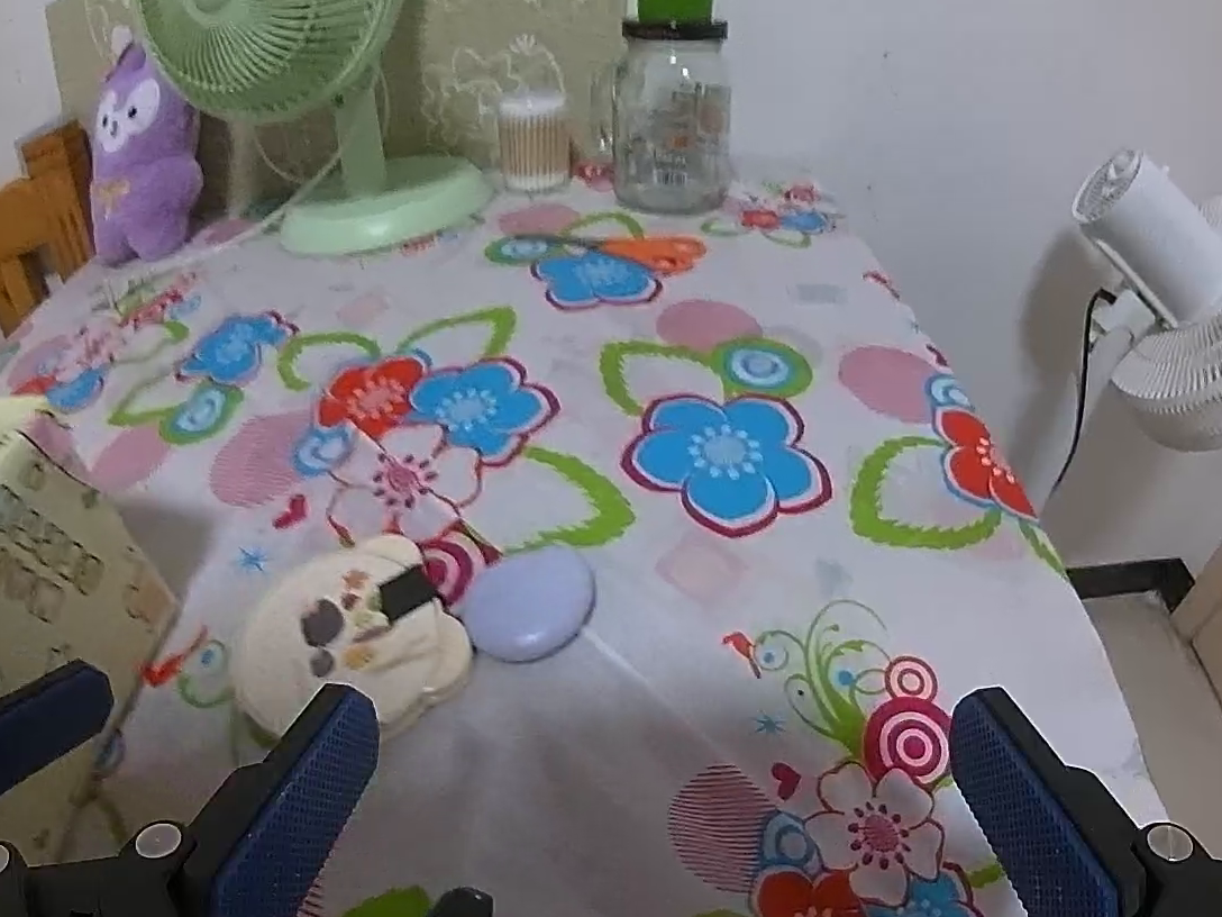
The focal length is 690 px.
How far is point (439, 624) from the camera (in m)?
0.202
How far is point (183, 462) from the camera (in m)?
0.268
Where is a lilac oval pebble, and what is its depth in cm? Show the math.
Position in the image: (534, 609)
Edge pixels: (469, 636), (593, 574)
Size in pixels = sqrt((593 - 469)^2 + (636 - 574)^2) = 139 px
Actual size: about 4.3 cm
Depth = focal length * actual size / size in pixels = 690 * 4.3 / 139 = 21.3 cm
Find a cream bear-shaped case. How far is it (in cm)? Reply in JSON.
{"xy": [354, 637], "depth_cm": 19.7}
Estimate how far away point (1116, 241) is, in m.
0.466
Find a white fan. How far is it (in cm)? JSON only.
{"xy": [1207, 311], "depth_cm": 45.2}
